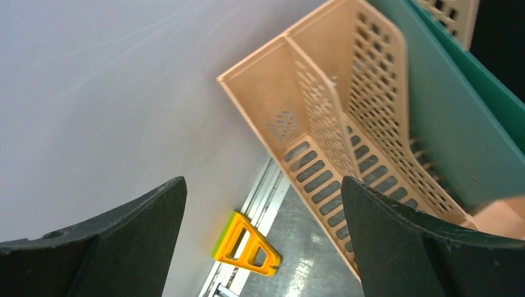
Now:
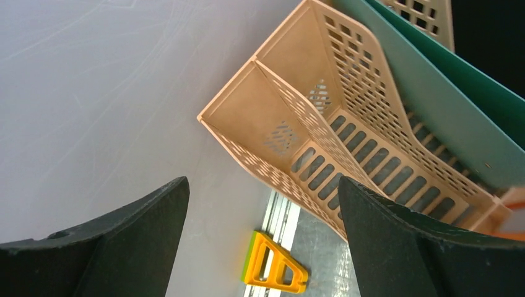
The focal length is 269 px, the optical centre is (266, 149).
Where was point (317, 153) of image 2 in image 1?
[311, 148]
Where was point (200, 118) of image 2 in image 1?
[220, 79]
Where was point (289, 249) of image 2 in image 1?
[265, 234]
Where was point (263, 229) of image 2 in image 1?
[243, 210]
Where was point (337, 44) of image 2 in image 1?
[360, 43]
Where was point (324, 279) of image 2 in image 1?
[294, 267]
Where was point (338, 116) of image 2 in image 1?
hidden
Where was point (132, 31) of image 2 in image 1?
out of view
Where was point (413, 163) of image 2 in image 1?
[399, 174]
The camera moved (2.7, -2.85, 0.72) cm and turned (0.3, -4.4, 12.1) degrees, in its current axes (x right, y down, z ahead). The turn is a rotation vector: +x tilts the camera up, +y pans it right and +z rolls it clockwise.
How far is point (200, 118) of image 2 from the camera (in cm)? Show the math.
Match in image 1: (220, 79)
Lens distortion: small
With the camera's turn undone = (220, 79) rotated by (-0.3, 4.4, -12.1) degrees = (228, 90)
Disparity in x = 228 − 200 = 28 px
Pixels from centre = 228 − 266 = -38 px
Depth = (focal length × move right − pixels from centre × move ahead) ÷ disparity = (269 × 2.7 − (-38) × 0.72) ÷ 28 = (726.3 − (-27.36)) ÷ 28 = 753.66 ÷ 28 = 26.9 cm
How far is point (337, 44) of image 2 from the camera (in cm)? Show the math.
Match in image 1: (360, 43)
Lens distortion: small
With the camera's turn undone = (360, 43) rotated by (-0.3, 4.4, -12.1) degrees = (358, 22)
Disparity in y = 22 − 44 = -22 px
Pixels from centre = 22 − 149 = -127 px
Depth = (focal length × move down − pixels from centre × move ahead) ÷ disparity = (269 × (-2.85) − (-127) × 0.72) ÷ (-22) = (-766.65 − (-91.44)) ÷ (-22) = -675.21 ÷ (-22) = 30.7 cm
